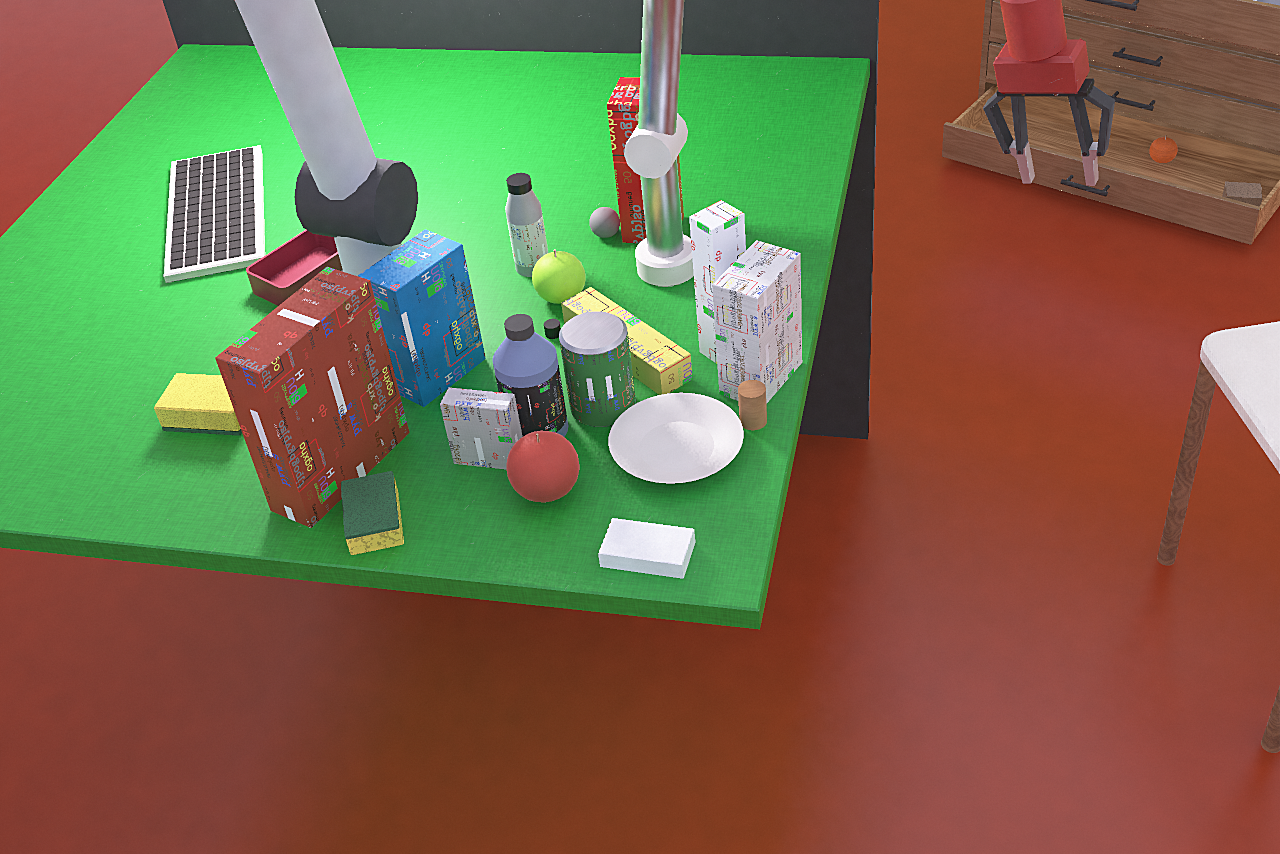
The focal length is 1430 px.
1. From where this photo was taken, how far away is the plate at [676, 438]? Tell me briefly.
The plate at [676, 438] sits about 1.55 m away.
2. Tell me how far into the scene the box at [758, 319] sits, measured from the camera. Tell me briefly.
Maybe 1.49 m.
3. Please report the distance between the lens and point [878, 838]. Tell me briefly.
Looks like 2.04 m.
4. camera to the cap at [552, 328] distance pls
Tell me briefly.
It's about 1.69 m away.
